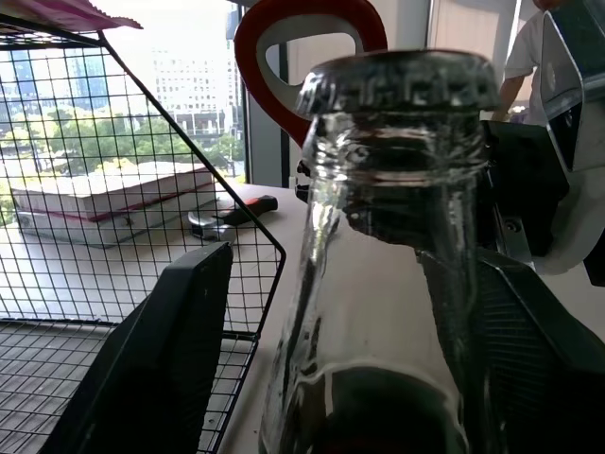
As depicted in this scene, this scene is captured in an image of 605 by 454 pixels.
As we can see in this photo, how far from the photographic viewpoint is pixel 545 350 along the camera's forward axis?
0.191 feet

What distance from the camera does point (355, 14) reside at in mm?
95

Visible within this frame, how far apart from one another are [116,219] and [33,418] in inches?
10.73

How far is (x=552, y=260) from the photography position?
0.140 metres

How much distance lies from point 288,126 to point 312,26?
0.029 metres

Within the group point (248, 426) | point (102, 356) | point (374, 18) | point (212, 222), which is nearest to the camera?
point (102, 356)

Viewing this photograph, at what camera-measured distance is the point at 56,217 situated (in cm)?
46.1

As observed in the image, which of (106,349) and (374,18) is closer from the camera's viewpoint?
(106,349)

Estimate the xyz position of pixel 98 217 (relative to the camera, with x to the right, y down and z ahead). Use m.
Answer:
(-0.234, -0.013, 0.425)

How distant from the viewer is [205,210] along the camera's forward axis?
0.554 m

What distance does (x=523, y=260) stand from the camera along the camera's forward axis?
5.09 inches

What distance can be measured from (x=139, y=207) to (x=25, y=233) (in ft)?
0.530

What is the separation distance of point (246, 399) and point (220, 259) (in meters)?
0.160

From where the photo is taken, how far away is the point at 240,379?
0.228m

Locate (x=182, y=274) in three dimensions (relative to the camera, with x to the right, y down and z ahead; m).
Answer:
(-0.023, 0.009, 0.071)

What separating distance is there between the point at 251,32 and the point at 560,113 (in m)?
0.108

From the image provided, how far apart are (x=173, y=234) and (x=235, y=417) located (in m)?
0.313

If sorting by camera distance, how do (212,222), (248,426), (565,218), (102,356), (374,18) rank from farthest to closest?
(212,222), (248,426), (565,218), (374,18), (102,356)

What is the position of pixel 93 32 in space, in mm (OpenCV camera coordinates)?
(-116, -108, 204)

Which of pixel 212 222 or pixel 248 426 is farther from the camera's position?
pixel 212 222

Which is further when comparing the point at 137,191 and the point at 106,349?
the point at 137,191

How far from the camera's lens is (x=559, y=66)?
11.8cm

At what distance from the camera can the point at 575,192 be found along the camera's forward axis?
12.5 centimetres
